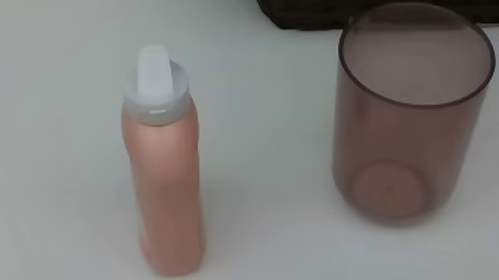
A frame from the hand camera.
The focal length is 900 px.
1. If the pink bottle near column 160, row 117 were slid straight up to the top edge of the photo, would it still be in the left half?
yes
2. Going to the pink bottle near column 160, row 117 after the mauve cup, would the gripper head right or left?
left
3. From the middle of the image, which direction, right or left, should a sideways sweep go so that it meets the mauve cup on its way to the border?
right
